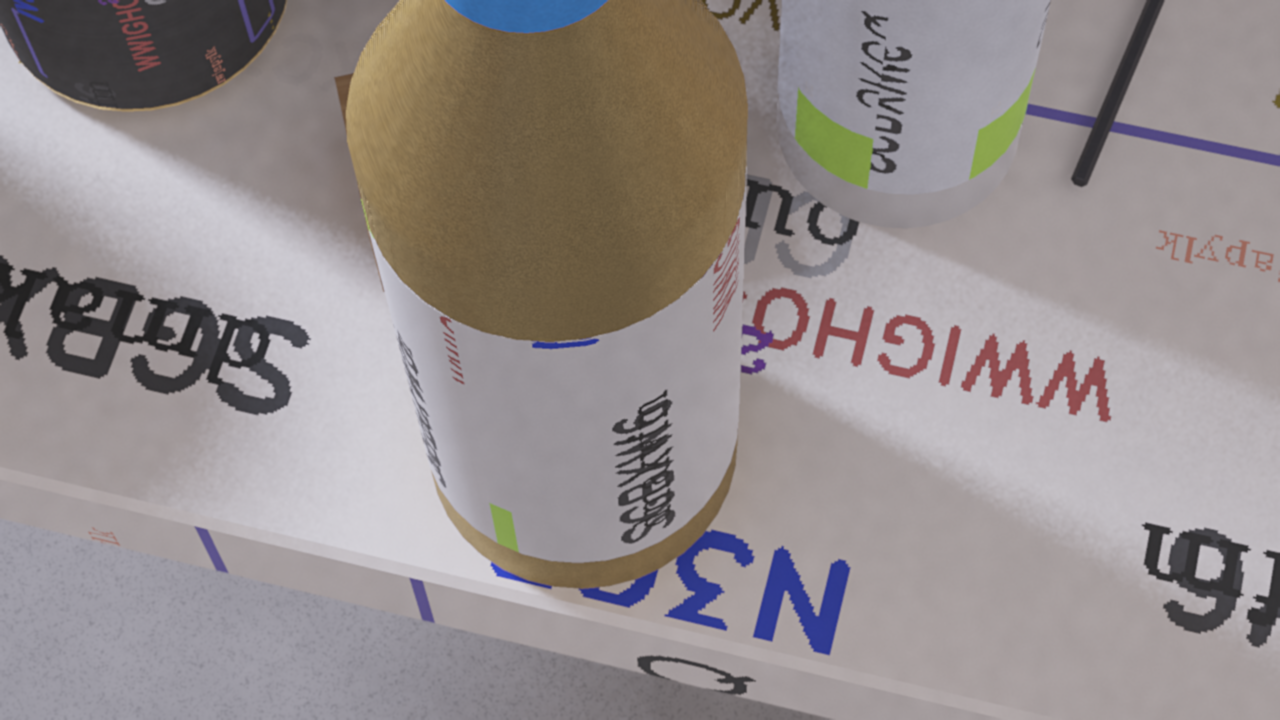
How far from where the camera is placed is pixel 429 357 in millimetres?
419

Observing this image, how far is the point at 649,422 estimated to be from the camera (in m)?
0.431

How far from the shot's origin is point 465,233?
1.223ft

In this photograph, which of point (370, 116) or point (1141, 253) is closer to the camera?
point (370, 116)

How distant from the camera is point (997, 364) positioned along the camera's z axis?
0.515 metres

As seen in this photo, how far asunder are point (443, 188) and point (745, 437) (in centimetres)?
15.4

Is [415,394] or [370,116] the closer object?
[370,116]

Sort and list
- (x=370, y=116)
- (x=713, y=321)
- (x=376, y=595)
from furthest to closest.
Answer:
(x=376, y=595), (x=713, y=321), (x=370, y=116)

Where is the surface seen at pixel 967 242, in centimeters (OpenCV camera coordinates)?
(7.1, -2.5, 52.8)

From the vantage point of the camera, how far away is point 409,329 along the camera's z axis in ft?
1.367

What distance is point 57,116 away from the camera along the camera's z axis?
0.547 m

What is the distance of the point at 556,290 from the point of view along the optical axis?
37.7 cm

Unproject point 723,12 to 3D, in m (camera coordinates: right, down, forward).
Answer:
(0.019, -0.079, 0.555)

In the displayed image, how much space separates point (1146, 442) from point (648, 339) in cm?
14.9

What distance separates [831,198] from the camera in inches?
20.79

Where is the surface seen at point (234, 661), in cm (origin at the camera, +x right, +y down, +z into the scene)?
(-23.8, 17.7, 143.8)

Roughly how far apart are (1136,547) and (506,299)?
17.4 centimetres

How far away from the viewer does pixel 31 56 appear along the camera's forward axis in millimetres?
535

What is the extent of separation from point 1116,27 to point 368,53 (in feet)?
0.731

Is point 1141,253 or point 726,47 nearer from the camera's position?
point 726,47

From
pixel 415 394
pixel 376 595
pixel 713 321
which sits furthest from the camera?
pixel 376 595

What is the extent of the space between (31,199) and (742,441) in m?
0.166

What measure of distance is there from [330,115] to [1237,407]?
0.678 ft
